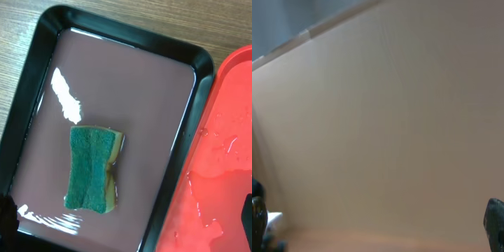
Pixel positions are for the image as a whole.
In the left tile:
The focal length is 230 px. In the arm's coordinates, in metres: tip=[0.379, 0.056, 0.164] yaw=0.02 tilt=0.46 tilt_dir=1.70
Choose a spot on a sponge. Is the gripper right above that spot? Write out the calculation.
Sponge: pixel (91, 168)
Going straight down, the gripper lands at: (137, 155)
Offset right in the image ≈ -0.048 m
Offset up in the image ≈ -0.011 m
Image right, in the arm's axes = (cos(yaw), sin(yaw)) = (cos(0.02), sin(0.02)) = (1.000, 0.020)
Image up, in the arm's axes = (-sin(yaw), cos(yaw)) = (-0.020, 1.000)
Move = offset right × image right + offset up × image up = -0.048 × (1.000, 0.020) + (-0.011) × (-0.020, 1.000) = (-0.048, -0.012) m
Target = tip + move = (0.379, 0.056) + (-0.048, -0.012) = (0.331, 0.044) m
Distance to move = √((-0.048)² + (-0.012)²) = 0.049 m
Lined up (within 0.02 m)? 0.049 ≥ 0.02, so no
